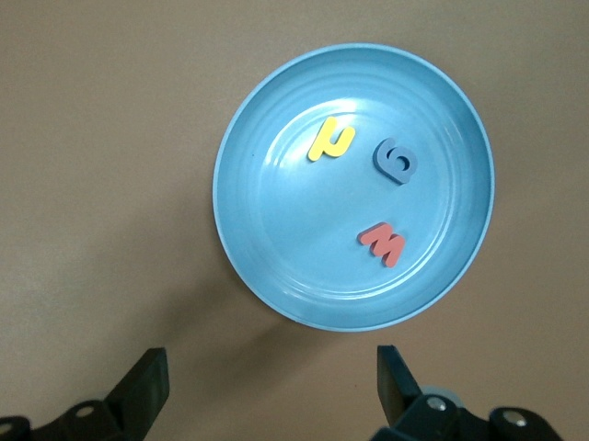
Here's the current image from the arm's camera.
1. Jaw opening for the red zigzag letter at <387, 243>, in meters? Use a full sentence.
Width-wise, the red zigzag letter at <387, 243> comes in at 0.021 m.
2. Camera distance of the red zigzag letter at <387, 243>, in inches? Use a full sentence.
In camera coordinates, the red zigzag letter at <387, 243> has a depth of 10.5 in.
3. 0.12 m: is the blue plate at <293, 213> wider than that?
yep
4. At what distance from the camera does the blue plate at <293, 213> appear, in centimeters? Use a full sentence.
The estimated depth of the blue plate at <293, 213> from the camera is 25.9 cm.
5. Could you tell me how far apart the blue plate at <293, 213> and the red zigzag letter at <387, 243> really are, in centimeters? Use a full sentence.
The distance from the blue plate at <293, 213> to the red zigzag letter at <387, 243> is 7.5 cm.
